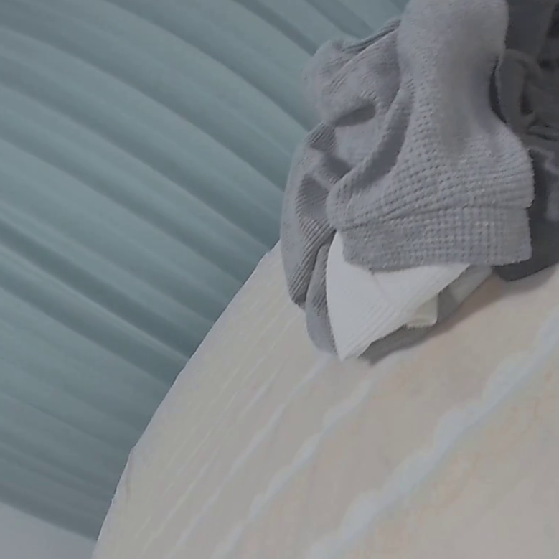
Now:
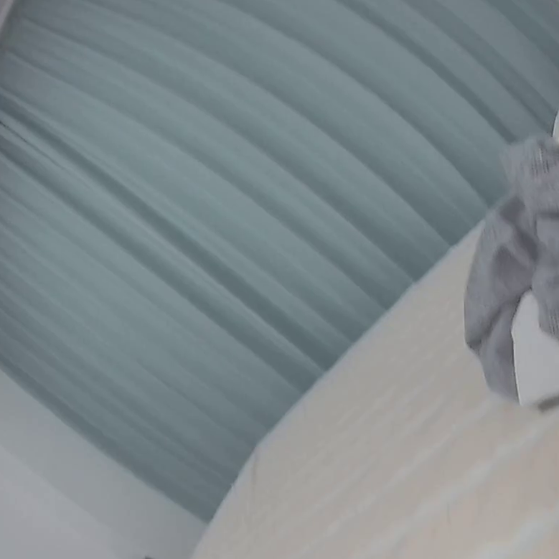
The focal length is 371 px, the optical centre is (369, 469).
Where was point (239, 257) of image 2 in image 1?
[84, 250]
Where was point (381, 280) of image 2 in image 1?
[238, 254]
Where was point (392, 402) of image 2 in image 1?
[236, 382]
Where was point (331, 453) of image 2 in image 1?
[186, 448]
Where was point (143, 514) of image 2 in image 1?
[34, 549]
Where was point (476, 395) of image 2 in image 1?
[308, 357]
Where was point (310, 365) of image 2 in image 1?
[176, 355]
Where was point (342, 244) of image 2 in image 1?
[192, 221]
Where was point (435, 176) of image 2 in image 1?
[285, 138]
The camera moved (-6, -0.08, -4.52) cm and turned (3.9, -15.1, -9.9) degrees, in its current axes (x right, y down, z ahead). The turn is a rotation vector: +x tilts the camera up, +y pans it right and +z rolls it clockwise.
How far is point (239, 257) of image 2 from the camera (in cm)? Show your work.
Same point in image 1: (84, 250)
Lens distortion: too large to triangulate
Depth by eye ≈ 138.7 cm
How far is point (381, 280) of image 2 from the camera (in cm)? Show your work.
Same point in image 1: (238, 254)
Lens distortion: too large to triangulate
Depth by eye ≈ 138.0 cm
